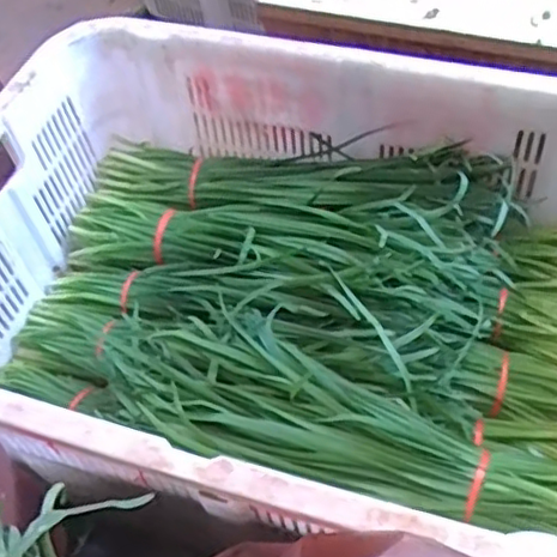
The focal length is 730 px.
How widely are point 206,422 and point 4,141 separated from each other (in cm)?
34.7

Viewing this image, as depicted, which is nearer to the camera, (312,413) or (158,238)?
(312,413)

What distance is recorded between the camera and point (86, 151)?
2.882ft

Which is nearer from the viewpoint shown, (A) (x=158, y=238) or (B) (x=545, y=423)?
(B) (x=545, y=423)

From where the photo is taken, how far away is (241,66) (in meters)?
0.790

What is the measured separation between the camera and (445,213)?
734 mm

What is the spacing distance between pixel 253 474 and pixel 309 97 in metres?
0.457

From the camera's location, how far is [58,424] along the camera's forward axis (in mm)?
508

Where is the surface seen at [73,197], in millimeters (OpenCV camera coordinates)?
(-238, -95, 858)

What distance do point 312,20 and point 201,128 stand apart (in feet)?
0.616

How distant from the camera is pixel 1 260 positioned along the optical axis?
753 mm

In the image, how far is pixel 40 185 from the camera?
79.1cm

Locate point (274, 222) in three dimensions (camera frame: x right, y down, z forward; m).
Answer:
(-0.004, -0.061, 0.791)

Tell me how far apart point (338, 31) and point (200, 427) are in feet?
1.440

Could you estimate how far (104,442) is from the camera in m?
0.501

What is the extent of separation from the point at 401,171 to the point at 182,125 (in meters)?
0.276

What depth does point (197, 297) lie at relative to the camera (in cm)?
76.4

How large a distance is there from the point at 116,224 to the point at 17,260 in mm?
117

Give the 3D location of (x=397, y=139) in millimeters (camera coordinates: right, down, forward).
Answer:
(130, -152, 793)

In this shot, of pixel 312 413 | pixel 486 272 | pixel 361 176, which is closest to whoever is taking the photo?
pixel 312 413

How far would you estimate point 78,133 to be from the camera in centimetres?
85.3

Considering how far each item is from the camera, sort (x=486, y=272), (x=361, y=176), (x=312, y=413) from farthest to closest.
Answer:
(x=361, y=176)
(x=486, y=272)
(x=312, y=413)
